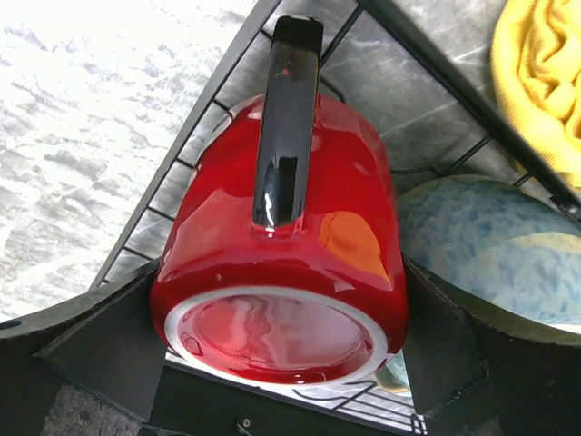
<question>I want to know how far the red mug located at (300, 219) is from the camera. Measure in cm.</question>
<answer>9.0</answer>
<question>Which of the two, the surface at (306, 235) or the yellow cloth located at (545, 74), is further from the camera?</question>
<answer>yellow cloth located at (545, 74)</answer>
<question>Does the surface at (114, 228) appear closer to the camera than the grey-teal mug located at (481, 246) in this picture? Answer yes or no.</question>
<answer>no</answer>
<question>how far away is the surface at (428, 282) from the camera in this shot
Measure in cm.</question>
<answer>10.6</answer>
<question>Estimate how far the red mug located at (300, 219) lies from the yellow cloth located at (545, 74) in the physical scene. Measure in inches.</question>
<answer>5.1</answer>
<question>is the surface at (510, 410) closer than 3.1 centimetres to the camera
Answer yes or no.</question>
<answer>no</answer>
